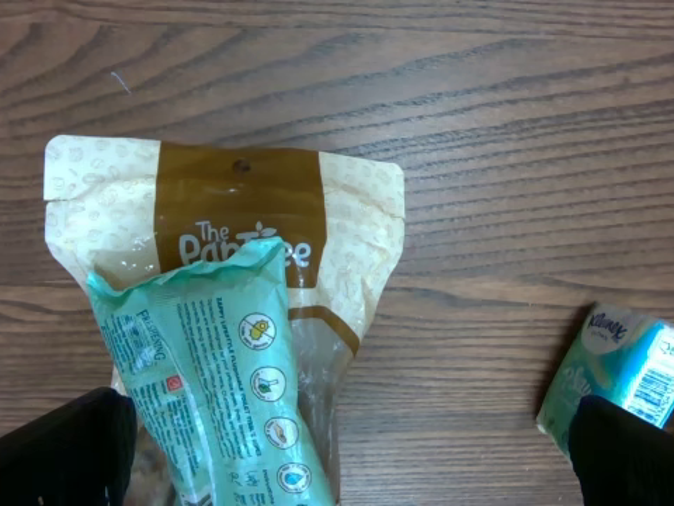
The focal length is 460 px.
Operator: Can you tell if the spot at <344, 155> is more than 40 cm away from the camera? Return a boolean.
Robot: False
